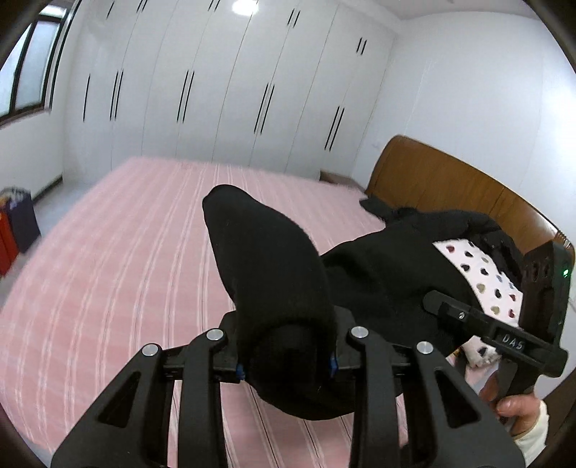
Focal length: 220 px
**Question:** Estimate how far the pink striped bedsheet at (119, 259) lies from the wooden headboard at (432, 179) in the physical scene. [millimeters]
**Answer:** About 1748 mm

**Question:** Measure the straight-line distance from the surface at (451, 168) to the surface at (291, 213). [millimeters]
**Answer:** About 1127 mm

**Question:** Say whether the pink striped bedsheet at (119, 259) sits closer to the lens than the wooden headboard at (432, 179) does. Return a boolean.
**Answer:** True

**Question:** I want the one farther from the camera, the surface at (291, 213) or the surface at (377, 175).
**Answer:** The surface at (377, 175)

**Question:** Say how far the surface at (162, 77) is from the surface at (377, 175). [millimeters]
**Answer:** About 2148 mm

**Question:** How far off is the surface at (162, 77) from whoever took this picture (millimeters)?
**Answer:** About 1354 mm

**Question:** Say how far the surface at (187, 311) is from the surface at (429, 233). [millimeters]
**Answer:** About 1099 mm

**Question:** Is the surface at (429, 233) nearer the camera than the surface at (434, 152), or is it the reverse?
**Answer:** The surface at (429, 233)

